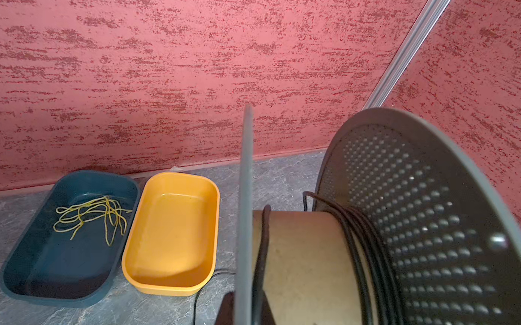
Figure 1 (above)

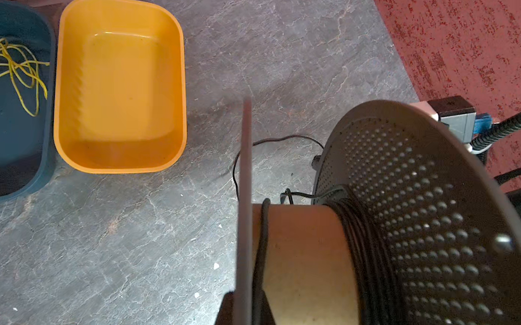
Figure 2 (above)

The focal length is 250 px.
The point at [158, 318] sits 36.6 cm from the camera.
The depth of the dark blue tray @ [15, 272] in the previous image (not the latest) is 38.6 cm.
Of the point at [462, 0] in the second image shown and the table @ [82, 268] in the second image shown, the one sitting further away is the point at [462, 0] in the second image shown.
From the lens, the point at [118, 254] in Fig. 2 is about 36.0 cm away.
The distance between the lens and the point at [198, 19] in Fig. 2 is 47.0 cm.
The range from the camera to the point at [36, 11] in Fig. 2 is 31.3 cm.
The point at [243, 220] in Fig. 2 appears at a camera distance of 8.1 cm.
